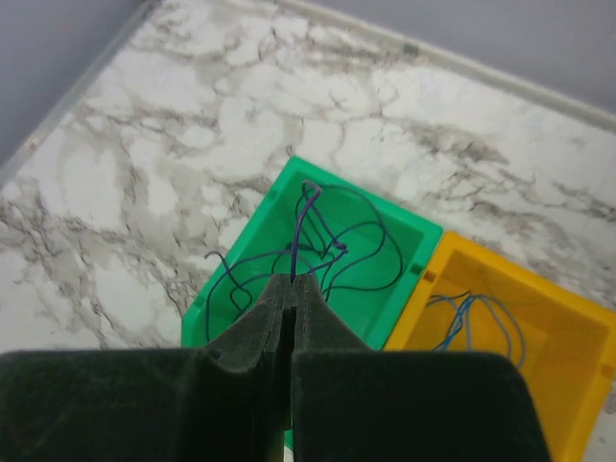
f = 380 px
What's the distance from my viewpoint to the spot at (x=194, y=240)? Roughly is fine. Looks like 35 cm.
What's the distance from my viewpoint to the spot at (x=442, y=265)? Roughly is fine. Looks like 24 cm.
What's the distance from my viewpoint to the spot at (x=563, y=20)? Roughly is fine. Looks like 31 cm.
